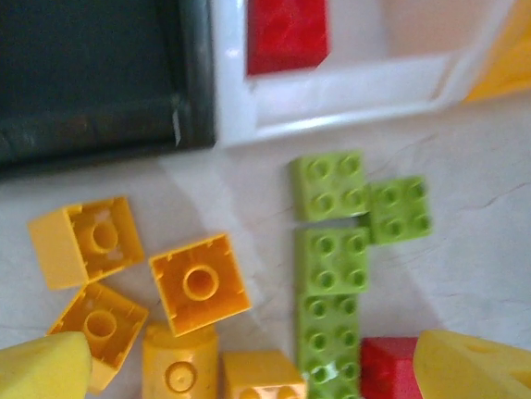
Query: Which direction should the green lego at (327, 180) be nudged, right or left, to bring it sideways toward the yellow brick at (179, 390) in the picture?
Result: left
Query: If this photo were turned upside down, which would then appear lower in it: the red lego at (288, 36) or the green lego at (327, 180)?
Result: the red lego
Query: In image coordinates where y increases downward, which object has the bigger y value: the red lego at (288, 36) or the green lego at (327, 180)?
Result: the green lego
Query: For an observer opposite the camera and looking at it, does the red lego at (288, 36) appear to the right of the yellow brick at (179, 390)?
Result: no
